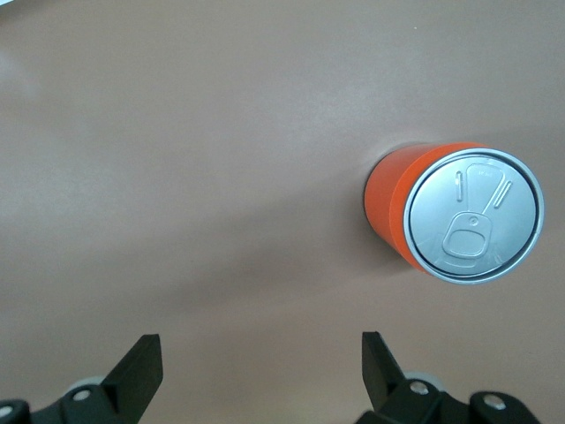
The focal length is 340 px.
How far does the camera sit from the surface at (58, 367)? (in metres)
That's 0.672 metres.
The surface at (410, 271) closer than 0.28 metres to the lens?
no
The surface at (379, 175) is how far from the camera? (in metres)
0.528 metres from the camera.
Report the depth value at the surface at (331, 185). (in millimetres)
Roughly 586 millimetres.
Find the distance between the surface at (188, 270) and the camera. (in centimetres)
62.2 centimetres or so.
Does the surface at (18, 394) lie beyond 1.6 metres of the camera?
no
